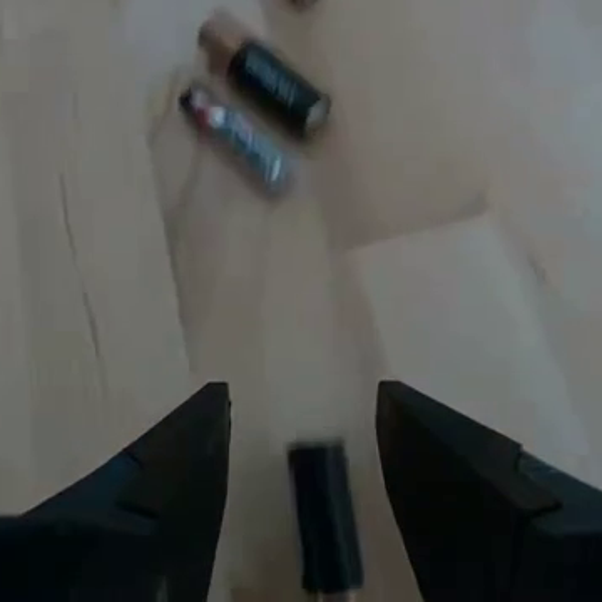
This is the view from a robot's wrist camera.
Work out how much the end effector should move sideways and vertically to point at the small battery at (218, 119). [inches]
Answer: left by 0.8 in, up by 2.0 in
